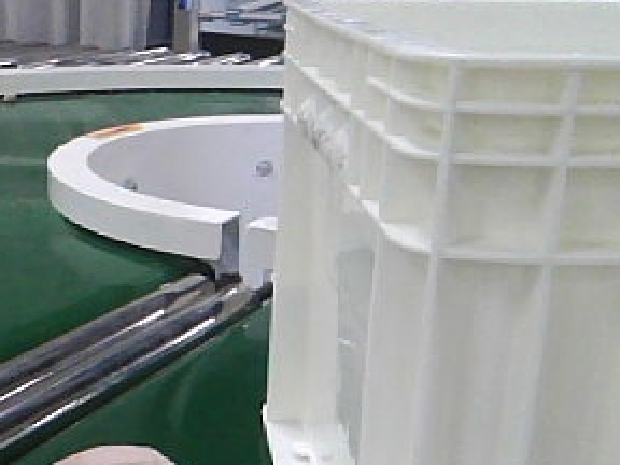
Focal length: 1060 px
**between point x=311, y=457 and point x=522, y=205 which is further from camera**
Point x=311, y=457

**Between point x=5, y=386 and point x=601, y=270, which is further from where the shot was taken?**
Point x=5, y=386

**camera to point x=448, y=233 distance pls**
Approx. 0.284 meters

**From the camera, how far is point x=100, y=188?**
Approx. 0.905 meters

**In this picture, how far from the camera is point x=205, y=403?**
Approx. 0.608 meters

